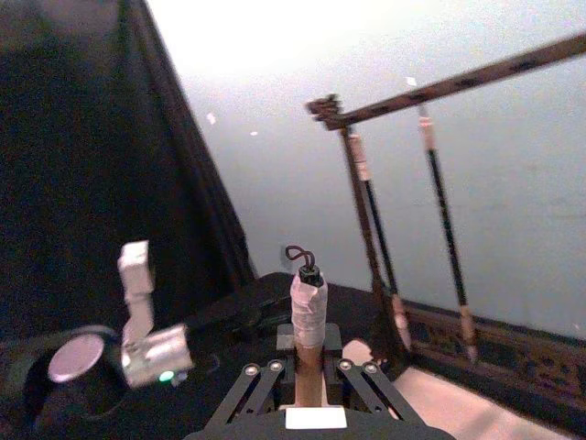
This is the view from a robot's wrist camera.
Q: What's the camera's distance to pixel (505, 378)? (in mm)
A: 354 millimetres.
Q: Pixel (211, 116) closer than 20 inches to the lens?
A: No.
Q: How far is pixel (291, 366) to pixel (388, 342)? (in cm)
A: Straight line: 35.7 centimetres.
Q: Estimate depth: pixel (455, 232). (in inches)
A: 21.1 inches, roughly.
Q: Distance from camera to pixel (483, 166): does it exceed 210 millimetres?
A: Yes.
